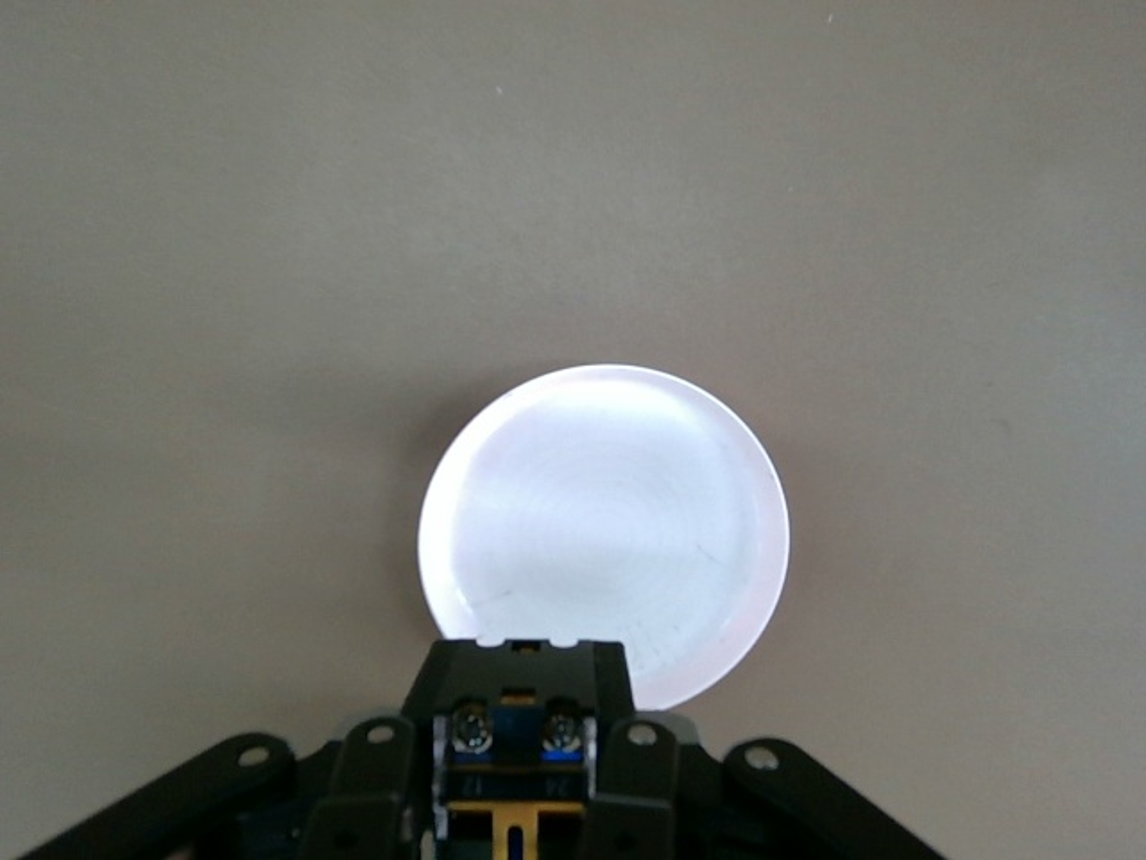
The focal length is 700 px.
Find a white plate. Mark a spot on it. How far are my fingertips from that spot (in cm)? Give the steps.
Where the fingertips would meet: pixel (531, 685), depth ≈ 16.4 cm
White plate: pixel (606, 502), depth ≈ 35.7 cm
Ahead = object depth - fingertip depth = 35.7 - 16.4 = 19.3 cm
Right of the fingertips ≈ 2.5 cm
Down from the fingertips ≈ -2.4 cm
Distance = √(ahead² + right² + down²) = √(19.3² + 2.5² + (-2.4)²) = 19.6 cm
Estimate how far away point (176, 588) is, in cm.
35.8
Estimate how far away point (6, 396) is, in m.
0.337
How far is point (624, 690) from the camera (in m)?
0.135
